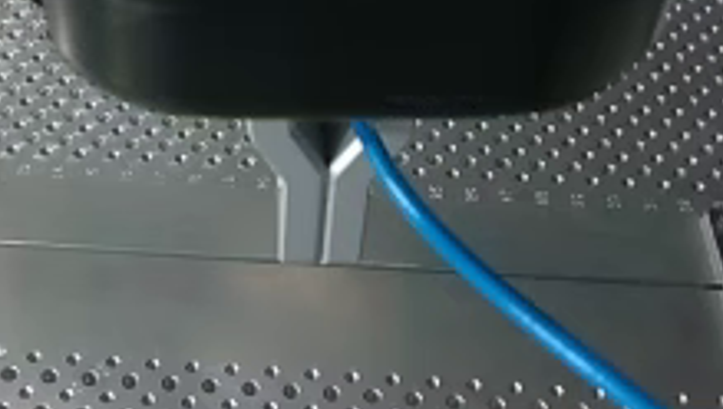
From where the picture was taken, point (143, 199) is about 0.558 metres away.
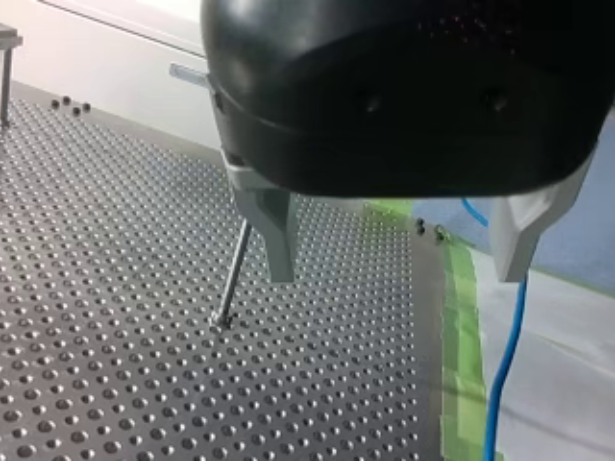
From where the picture was taken, point (481, 321) is about 0.628 metres away.
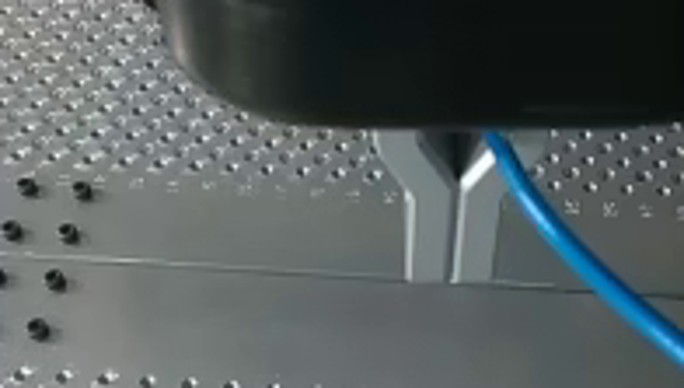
From where the picture was taken, point (483, 312) is about 0.528 metres away.
